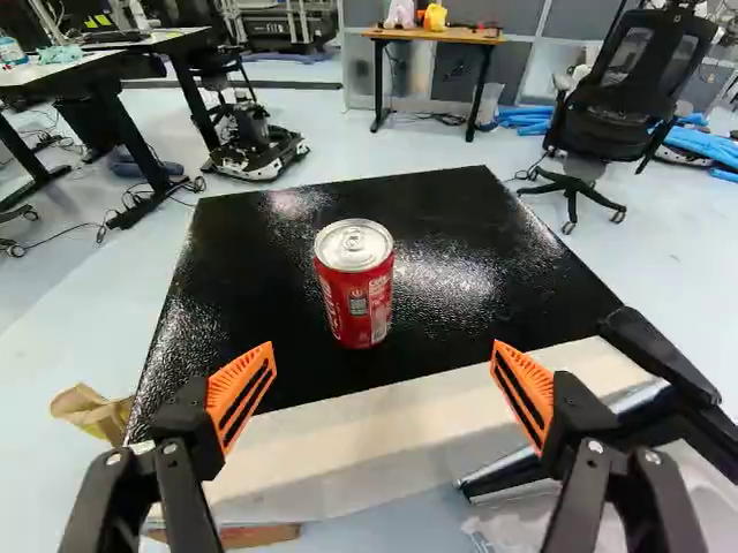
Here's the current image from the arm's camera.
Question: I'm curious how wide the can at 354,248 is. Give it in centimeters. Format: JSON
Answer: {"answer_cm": 5.1}

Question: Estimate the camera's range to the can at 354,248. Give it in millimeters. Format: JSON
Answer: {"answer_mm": 186}

